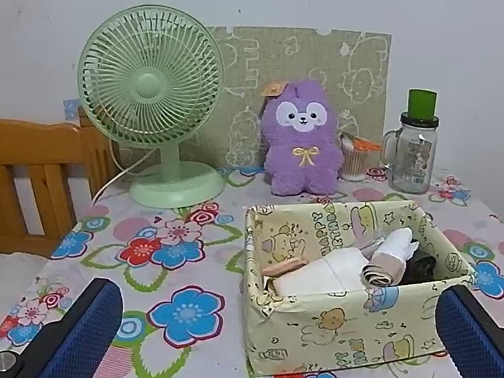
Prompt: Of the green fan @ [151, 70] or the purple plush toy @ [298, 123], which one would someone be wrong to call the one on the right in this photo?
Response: the green fan

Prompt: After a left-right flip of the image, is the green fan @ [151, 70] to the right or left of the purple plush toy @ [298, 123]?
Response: right

